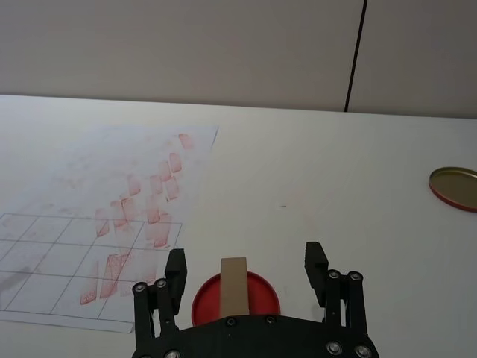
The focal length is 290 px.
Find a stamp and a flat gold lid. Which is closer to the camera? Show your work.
Stamp: at (233, 287), depth ~ 19.8 cm
Flat gold lid: at (455, 186), depth ~ 31.7 cm
Compare the depths: 19.8 < 31.7
Closer: stamp
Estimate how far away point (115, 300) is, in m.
0.238
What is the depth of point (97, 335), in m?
0.217
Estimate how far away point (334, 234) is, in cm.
28.2
